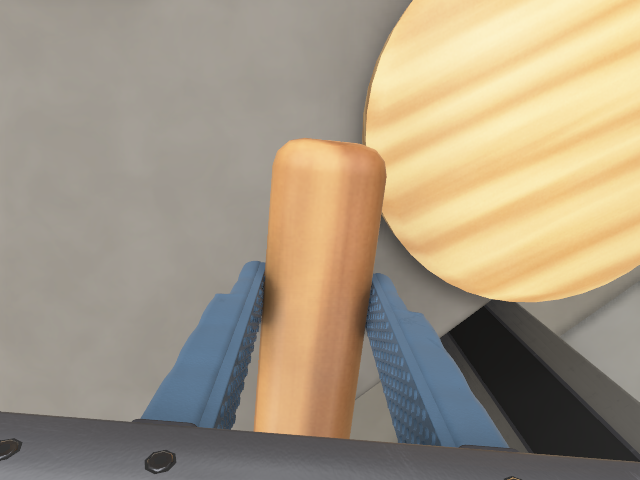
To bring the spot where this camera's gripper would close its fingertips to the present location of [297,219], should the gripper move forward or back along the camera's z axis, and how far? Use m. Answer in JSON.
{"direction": "back", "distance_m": 0.037}

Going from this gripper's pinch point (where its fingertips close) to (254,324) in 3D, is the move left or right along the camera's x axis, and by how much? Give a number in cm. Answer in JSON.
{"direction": "left", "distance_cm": 2.4}

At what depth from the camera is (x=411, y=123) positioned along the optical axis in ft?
0.982

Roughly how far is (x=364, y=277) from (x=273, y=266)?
4.0cm

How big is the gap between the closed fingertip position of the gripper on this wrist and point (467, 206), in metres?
0.167

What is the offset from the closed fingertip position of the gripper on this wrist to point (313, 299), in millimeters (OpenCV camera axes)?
(-1, 1, -28)

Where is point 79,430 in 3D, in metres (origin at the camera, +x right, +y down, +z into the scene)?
(-0.041, 0.032, 0.069)

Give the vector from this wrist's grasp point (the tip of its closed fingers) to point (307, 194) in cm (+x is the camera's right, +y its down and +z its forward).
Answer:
(-0.3, -4.4, -3.9)

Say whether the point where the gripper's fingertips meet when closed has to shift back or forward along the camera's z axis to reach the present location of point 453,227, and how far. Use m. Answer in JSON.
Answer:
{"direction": "forward", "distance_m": 0.113}

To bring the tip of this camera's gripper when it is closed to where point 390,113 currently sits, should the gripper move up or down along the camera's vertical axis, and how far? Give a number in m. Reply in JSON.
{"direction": "up", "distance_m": 0.117}

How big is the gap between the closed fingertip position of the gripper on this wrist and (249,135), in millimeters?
170

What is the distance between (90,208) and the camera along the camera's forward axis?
338 mm

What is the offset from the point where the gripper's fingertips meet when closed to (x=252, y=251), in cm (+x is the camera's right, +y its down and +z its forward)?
(-5.6, -1.5, 14.3)

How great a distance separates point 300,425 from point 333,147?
0.130 m

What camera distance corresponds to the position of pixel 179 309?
36.2cm

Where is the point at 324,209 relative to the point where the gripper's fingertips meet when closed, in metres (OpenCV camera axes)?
(0.004, -0.038, -0.037)

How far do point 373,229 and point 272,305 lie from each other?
0.056 metres

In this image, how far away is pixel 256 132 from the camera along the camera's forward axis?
1.068 ft

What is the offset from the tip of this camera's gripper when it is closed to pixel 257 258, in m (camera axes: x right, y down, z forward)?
(-0.052, -0.009, 0.145)

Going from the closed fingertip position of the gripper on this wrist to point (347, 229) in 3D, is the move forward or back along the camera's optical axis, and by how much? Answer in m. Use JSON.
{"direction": "back", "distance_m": 0.035}
